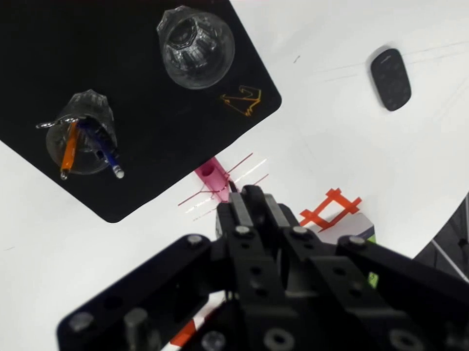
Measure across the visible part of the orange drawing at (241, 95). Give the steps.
Physical size ~ 4.0 cm
Edges: (234, 109), (248, 86)
Size in pixels = sqrt((248 - 234)**2 + (109 - 86)**2) = 27 px
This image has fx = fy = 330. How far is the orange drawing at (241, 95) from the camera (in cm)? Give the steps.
Distance from the camera = focal length * physical size / size in pixels = 330 * 4.0 / 27 = 48.9 cm
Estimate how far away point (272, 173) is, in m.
0.621
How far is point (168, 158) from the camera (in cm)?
55.8
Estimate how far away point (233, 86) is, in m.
0.509
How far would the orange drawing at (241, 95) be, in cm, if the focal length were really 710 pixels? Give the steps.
Distance from the camera = focal length * physical size / size in pixels = 710 * 4.0 / 27 = 105.2 cm
